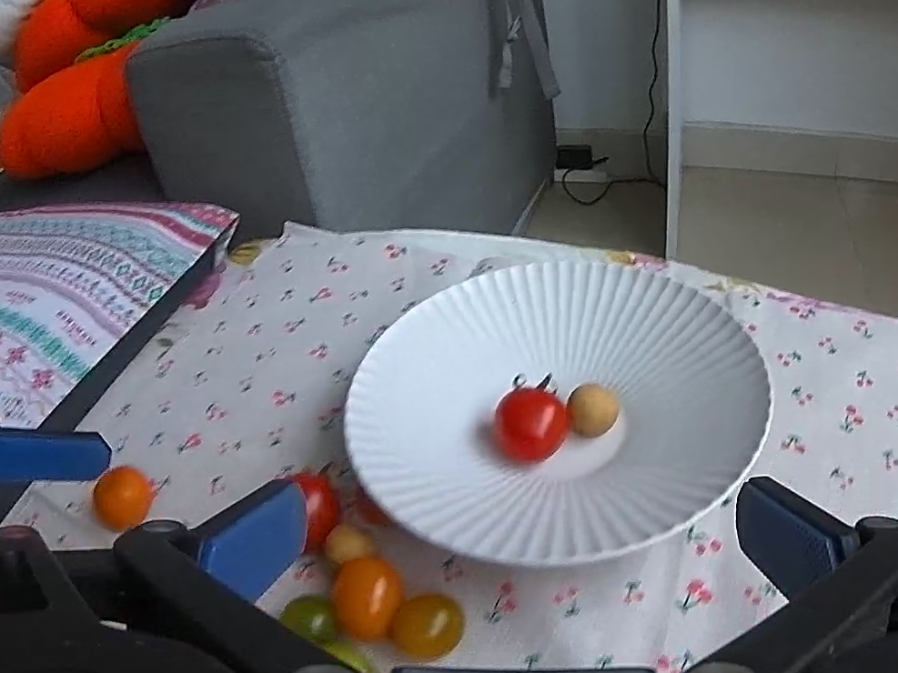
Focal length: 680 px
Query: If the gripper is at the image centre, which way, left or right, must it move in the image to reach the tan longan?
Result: Right.
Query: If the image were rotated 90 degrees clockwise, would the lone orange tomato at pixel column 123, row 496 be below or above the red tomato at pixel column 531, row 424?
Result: Above.
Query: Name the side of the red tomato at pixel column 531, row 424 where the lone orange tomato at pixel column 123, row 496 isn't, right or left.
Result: Right.
